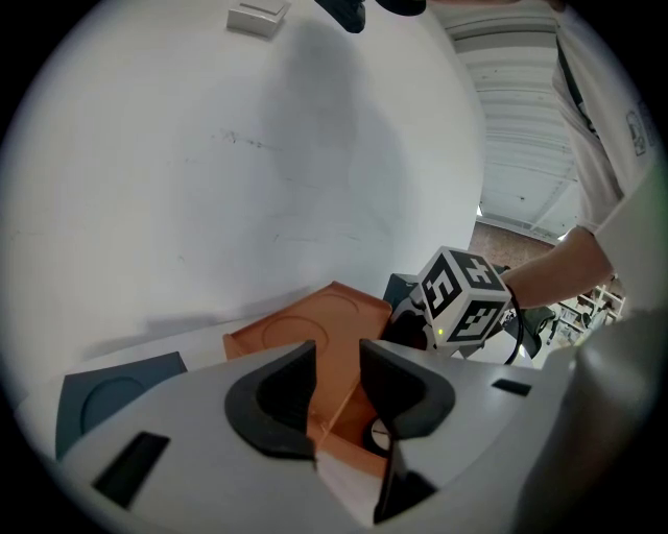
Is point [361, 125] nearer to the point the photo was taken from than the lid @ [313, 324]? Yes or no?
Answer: no
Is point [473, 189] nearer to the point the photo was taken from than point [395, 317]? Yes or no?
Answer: no
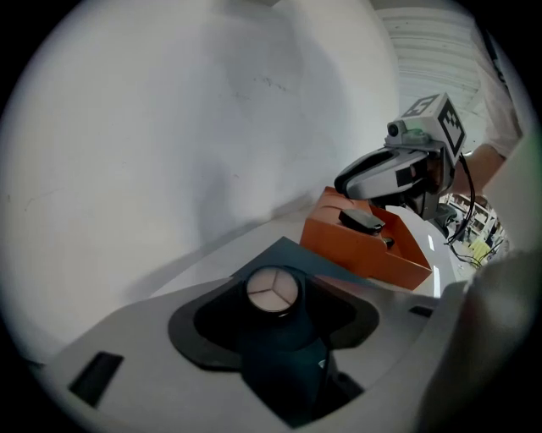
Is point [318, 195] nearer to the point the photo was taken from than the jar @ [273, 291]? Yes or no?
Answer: no
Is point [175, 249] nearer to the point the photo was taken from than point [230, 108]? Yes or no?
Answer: no
